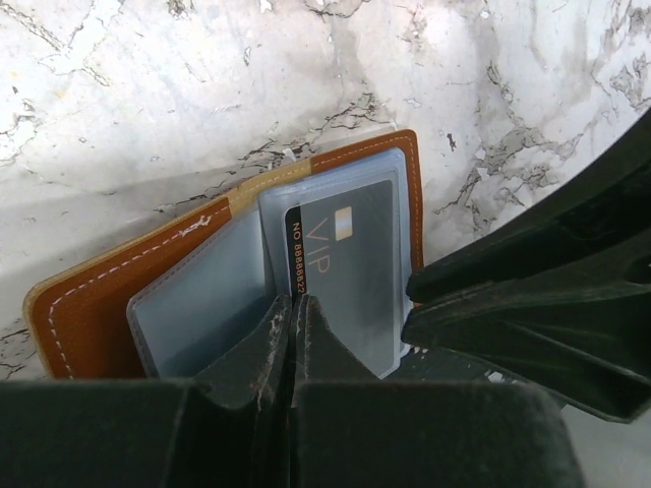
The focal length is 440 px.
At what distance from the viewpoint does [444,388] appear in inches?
1.33

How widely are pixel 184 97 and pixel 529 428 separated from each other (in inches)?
5.15

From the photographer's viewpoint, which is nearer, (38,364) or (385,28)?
(38,364)

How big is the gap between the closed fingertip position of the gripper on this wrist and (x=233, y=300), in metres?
0.02

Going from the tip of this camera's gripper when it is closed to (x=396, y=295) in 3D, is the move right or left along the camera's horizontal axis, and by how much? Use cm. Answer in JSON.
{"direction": "right", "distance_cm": 3.9}

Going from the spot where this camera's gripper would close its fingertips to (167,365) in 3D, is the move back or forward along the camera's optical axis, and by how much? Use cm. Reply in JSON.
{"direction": "back", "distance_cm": 2.7}

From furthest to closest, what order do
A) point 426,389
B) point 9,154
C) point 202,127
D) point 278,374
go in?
point 202,127 → point 9,154 → point 278,374 → point 426,389

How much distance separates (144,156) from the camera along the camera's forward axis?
5.09 inches

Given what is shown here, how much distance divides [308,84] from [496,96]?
0.403 feet

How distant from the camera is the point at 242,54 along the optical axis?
5.64 inches

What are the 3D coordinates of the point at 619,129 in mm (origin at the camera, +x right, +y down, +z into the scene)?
(226, -88, 339)

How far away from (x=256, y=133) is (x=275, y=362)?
0.293ft

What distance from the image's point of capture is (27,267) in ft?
0.38

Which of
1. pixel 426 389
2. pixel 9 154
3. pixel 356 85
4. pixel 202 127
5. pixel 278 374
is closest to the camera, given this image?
pixel 426 389

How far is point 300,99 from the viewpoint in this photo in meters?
0.16

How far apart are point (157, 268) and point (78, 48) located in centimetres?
6.2

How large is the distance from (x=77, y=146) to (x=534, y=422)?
126 mm

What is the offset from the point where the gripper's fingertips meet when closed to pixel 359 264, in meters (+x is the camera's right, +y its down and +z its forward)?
(0.022, -0.013, 0.019)

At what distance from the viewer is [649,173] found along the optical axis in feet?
0.43

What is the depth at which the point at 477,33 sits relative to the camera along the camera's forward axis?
0.22 meters

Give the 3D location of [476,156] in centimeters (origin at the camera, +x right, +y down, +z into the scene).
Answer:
(7.8, -4.6, 23.0)

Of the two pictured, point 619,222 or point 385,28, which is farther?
point 385,28

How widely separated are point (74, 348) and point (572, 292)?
5.38 inches

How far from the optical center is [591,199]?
14.1 cm

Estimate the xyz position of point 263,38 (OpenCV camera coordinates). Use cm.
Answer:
(-2.1, -6.9, 14.7)

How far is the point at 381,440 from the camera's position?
3.1 centimetres
